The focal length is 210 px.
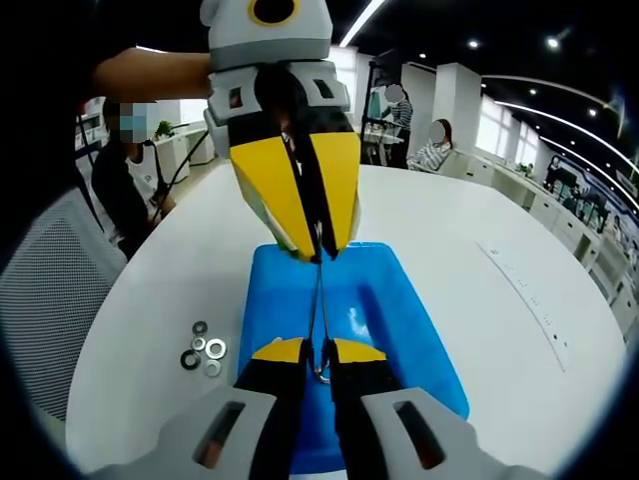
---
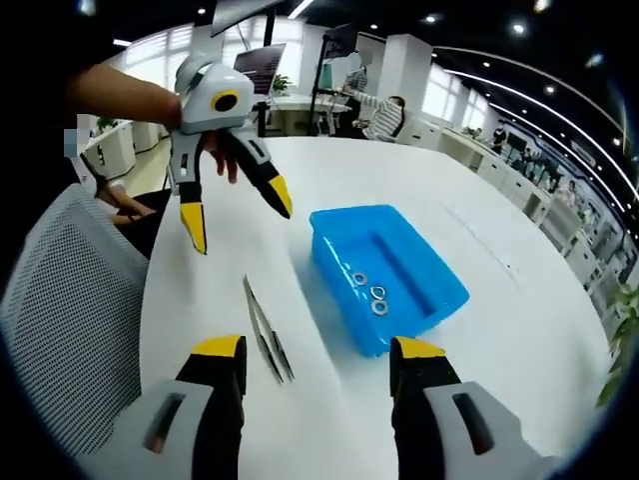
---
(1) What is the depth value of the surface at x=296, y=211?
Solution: 33 centimeters
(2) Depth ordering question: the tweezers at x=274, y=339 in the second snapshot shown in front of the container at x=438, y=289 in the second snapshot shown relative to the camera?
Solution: yep
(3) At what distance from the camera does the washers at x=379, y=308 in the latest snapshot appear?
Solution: 22 centimeters
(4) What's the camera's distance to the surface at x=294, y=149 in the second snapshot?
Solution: 56 centimeters
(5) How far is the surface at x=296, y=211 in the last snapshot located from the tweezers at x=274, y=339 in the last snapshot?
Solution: 21 centimeters
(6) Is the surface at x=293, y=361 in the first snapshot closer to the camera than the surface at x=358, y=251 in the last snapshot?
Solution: yep
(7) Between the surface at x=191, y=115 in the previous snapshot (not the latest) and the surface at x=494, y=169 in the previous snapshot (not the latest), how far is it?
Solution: 540 centimeters
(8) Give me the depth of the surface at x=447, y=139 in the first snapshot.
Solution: 150 centimeters
